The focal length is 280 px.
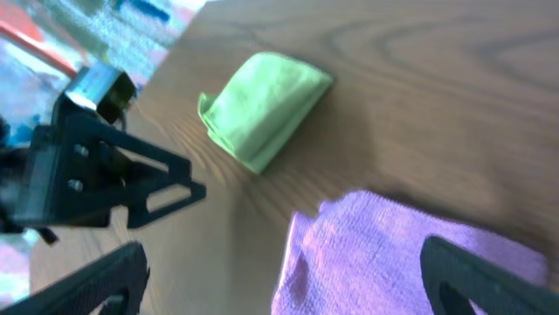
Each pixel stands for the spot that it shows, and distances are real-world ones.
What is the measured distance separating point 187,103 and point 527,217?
0.518m

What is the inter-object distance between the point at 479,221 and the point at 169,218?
1.244 feet

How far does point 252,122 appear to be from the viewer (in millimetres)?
348

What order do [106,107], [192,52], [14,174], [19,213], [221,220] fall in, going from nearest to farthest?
[19,213]
[14,174]
[106,107]
[221,220]
[192,52]

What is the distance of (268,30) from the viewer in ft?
1.626

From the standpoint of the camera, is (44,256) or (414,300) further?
(44,256)

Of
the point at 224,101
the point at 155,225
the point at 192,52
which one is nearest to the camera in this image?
the point at 224,101

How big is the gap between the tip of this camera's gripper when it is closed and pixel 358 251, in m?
0.128

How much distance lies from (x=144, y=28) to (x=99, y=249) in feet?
2.244

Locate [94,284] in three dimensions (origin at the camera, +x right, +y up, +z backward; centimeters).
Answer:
(-4.7, -3.3, -7.3)

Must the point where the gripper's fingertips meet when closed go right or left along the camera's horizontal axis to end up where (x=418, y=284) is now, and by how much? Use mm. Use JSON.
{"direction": "right", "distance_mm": 88}

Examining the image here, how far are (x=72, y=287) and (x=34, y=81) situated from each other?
97.4 cm

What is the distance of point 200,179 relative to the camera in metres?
0.418

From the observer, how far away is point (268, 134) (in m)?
0.339

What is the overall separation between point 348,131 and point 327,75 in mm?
82

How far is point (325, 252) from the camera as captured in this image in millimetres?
216

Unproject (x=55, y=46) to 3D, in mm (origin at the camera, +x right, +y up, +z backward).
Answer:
(-608, 300, -770)

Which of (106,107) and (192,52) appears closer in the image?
(106,107)

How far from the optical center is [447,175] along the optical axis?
0.229 metres

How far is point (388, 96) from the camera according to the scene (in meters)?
0.295

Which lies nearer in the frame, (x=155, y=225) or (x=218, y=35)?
(x=155, y=225)

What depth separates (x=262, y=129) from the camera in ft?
1.106

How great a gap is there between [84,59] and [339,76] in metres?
0.816

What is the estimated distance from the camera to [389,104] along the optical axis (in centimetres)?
29.0

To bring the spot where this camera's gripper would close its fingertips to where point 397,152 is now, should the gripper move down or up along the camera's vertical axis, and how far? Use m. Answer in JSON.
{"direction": "up", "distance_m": 0.038}

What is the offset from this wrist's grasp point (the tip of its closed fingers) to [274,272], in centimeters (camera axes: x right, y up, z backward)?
(-0.2, -8.1, -18.7)

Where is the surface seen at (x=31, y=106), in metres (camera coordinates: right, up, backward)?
(-0.694, 0.141, -0.794)
